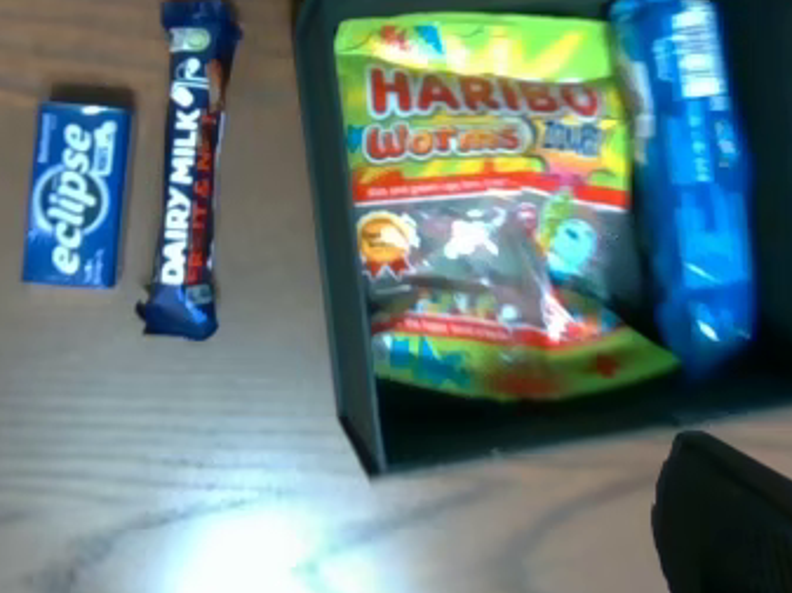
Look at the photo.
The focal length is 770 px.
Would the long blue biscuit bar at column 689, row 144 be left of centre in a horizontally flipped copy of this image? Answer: yes
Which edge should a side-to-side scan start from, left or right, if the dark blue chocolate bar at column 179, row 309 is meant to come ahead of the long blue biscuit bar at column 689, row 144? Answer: left
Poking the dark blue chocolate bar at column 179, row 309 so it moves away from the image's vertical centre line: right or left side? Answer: right
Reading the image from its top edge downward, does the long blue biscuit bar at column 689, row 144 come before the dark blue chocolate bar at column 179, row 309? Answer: yes
